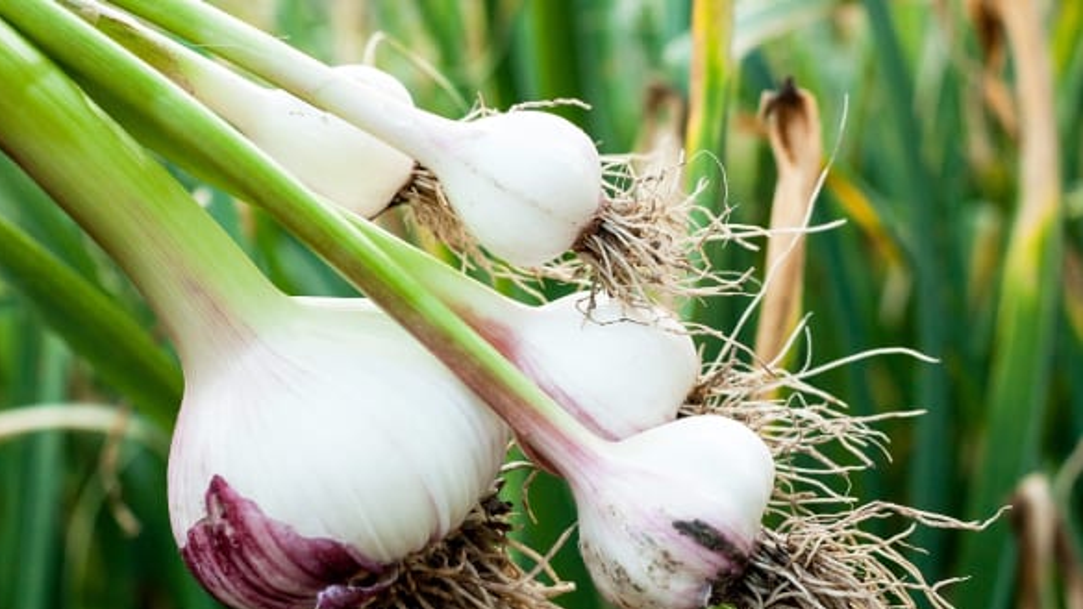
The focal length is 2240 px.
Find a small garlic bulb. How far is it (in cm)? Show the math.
Pixel: (602, 360)
Opposite edges: (478, 321), (691, 389)
Apparent span = √((691 - 478)² + (389 - 321)²) = 224 px
Real span ≈ 4.2 cm
Depth = focal length × real span / apparent span = 2240 × 4.2 / 224 = 42.0 cm
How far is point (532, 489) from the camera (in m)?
0.587
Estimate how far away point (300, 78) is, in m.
0.429
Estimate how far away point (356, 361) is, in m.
0.414
